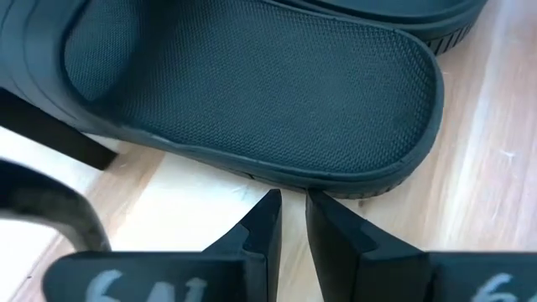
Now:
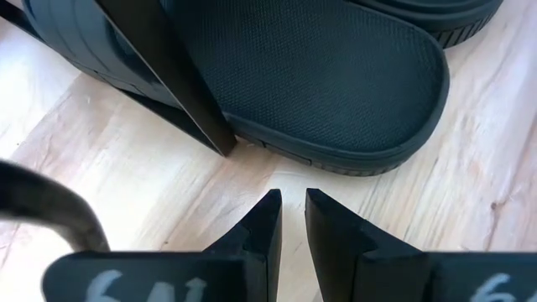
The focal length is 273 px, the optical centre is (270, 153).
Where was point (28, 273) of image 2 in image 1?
out of view
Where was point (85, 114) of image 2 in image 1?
out of view
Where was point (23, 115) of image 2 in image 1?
out of view
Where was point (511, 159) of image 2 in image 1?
hidden
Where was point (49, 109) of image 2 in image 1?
out of view
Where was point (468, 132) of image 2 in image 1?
hidden
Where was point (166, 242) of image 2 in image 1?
[28, 277]
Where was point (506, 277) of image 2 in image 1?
on the gripper
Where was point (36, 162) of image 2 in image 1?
out of view
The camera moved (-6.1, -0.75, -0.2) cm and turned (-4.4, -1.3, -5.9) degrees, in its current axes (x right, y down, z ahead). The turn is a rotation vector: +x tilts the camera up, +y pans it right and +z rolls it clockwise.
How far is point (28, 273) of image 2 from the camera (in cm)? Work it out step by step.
Same point in image 1: out of view, so can't triangulate
Depth ~ 13.0 cm
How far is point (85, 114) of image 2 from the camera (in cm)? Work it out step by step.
Same point in image 1: out of view, so can't triangulate
Depth ~ 15.4 cm
